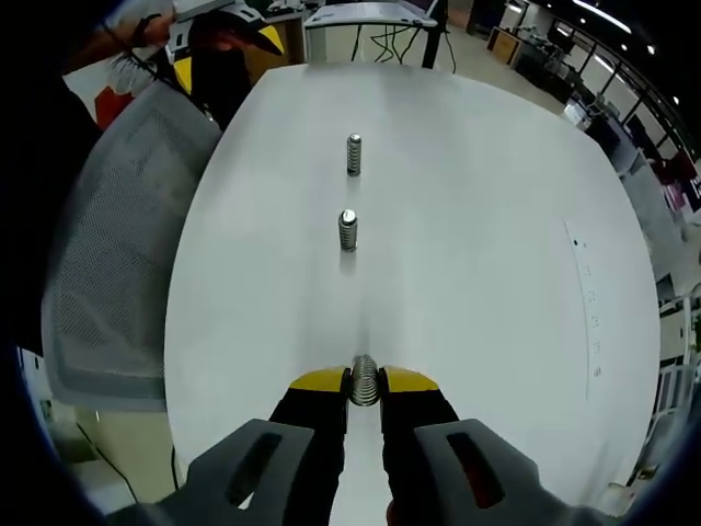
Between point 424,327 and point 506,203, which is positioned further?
point 506,203

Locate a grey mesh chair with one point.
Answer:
(121,242)

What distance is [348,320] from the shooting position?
209mm

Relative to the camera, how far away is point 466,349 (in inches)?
8.00

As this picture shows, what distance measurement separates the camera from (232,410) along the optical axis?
173 mm

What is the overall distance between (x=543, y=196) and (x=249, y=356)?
18.20 inches

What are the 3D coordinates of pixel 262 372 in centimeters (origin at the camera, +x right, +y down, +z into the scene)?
(-9.2, 9.8, 18.9)

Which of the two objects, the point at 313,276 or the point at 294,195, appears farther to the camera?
the point at 294,195

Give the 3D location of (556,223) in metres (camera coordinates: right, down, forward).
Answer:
(0.311, -0.071, 0.263)

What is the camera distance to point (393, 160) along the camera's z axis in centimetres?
27.6

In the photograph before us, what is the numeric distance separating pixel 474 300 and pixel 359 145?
20.0 cm

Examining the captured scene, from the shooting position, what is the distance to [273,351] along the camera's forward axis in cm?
19.6

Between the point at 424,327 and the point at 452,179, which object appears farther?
the point at 452,179

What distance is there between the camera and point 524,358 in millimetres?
199

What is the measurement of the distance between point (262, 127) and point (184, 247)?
0.218 metres

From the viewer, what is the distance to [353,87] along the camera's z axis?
0.343m

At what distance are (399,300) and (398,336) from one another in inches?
1.36

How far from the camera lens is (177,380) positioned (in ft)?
0.575
